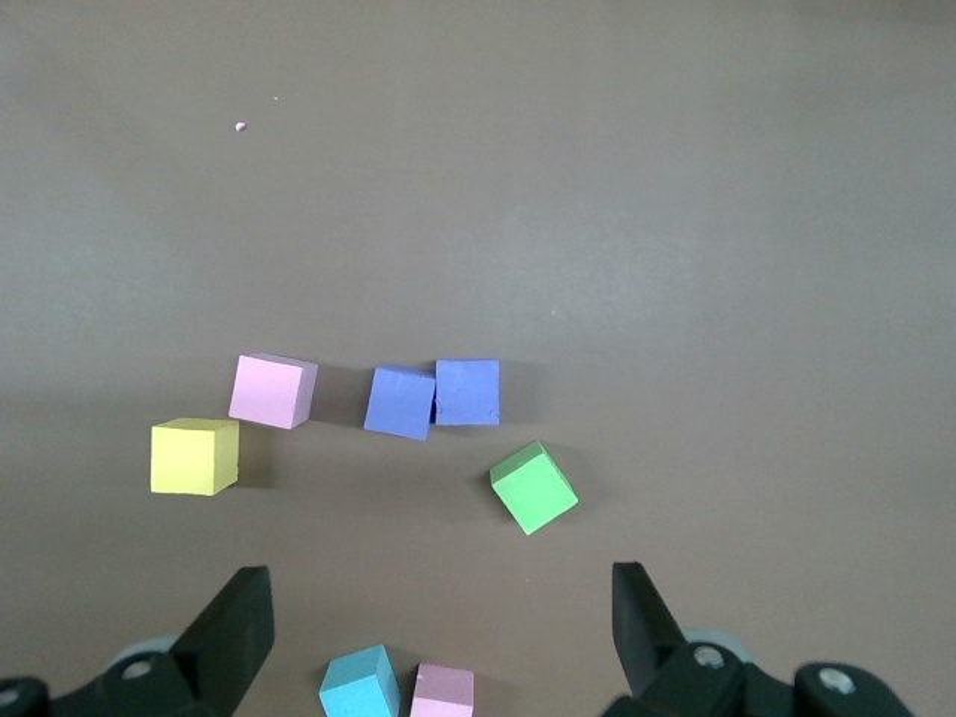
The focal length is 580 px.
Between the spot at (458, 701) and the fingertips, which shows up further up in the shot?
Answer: The fingertips
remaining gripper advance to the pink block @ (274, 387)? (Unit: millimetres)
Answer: 372
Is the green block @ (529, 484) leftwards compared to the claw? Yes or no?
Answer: No
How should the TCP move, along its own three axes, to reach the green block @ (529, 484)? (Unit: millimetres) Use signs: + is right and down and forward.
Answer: [59, 101, 372]
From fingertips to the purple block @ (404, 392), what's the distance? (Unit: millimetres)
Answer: 380
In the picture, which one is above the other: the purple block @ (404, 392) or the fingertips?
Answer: The purple block @ (404, 392)
